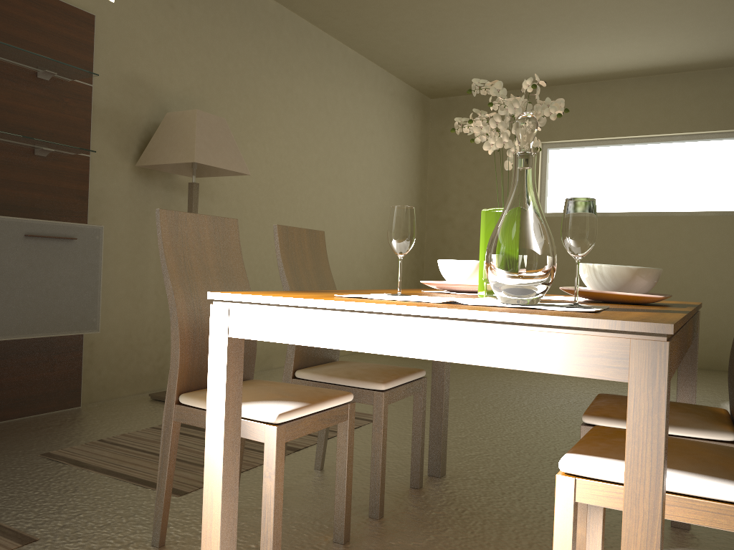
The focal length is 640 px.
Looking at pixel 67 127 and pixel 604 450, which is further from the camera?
pixel 67 127

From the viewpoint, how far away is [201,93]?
175 inches

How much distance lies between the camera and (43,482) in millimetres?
2418

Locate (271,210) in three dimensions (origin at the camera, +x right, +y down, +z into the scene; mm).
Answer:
(-780, -529, 5181)

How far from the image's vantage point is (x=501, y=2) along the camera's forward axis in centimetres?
498

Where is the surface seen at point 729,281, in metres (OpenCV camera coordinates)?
(3.55, 0.06, 6.23)

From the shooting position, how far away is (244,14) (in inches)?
189

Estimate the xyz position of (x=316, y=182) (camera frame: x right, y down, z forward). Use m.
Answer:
(-0.46, -0.83, 5.73)

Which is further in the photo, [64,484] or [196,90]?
[196,90]

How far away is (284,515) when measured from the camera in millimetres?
2192

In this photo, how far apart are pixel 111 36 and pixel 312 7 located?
195 centimetres

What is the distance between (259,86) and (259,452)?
3.12m

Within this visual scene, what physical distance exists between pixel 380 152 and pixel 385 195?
0.46m

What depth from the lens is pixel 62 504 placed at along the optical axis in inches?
87.0

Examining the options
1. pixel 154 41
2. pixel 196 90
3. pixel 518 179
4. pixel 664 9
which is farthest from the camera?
pixel 664 9

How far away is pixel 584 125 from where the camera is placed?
6.93 m

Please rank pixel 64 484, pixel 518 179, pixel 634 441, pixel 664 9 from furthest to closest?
pixel 664 9 > pixel 64 484 > pixel 518 179 > pixel 634 441

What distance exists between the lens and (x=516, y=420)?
3.77 metres

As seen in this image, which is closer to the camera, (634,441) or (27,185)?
(634,441)

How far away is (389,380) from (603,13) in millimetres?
4213

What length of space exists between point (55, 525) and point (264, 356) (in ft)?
10.3

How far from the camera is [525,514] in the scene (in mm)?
2289

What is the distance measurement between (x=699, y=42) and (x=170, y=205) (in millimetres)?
4765
